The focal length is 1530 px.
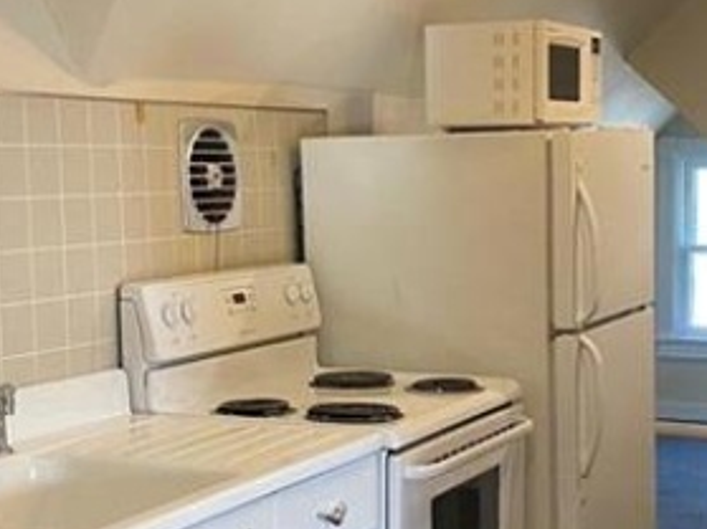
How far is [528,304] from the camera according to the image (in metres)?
3.61

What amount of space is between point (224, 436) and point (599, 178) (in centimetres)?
127

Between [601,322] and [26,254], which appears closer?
[26,254]

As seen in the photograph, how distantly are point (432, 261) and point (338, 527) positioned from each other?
3.38 feet

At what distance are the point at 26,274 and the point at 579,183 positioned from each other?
4.37 feet

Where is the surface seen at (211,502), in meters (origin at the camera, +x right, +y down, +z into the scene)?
(-0.22, 0.38, 2.41)

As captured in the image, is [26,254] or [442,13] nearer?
[26,254]

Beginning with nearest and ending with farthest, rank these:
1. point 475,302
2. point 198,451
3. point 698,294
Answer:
point 198,451 < point 475,302 < point 698,294

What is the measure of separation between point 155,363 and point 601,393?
3.76 feet

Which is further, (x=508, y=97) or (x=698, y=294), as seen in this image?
(x=698, y=294)

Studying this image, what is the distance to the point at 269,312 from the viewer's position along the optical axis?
3.63 m

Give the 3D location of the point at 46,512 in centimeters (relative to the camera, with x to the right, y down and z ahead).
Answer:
(-54, 44, 273)

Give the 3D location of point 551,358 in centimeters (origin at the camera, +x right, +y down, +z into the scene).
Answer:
(47, 22, 363)

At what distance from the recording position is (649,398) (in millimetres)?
4136

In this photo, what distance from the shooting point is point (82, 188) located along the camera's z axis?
3135 mm

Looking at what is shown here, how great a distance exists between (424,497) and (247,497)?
68 centimetres

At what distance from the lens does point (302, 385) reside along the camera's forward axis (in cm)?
363

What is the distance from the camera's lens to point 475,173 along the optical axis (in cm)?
364

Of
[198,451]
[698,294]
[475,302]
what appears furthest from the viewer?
[698,294]

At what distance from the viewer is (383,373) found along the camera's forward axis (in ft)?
12.3

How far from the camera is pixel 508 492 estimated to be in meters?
3.51

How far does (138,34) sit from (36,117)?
0.27 m

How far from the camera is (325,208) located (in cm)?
384
